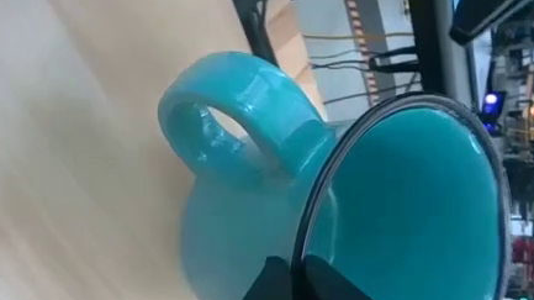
If y coordinates were measured upward from the bottom edge of the photo, which of the handle or the blue mug would have the smaller y?
the blue mug
Which side of the handle, right or left in the camera view, faces away from the blue mug?
left
Supposing the image were spun a quarter turn four times, would the handle lie to the right or left of the blue mug?
left
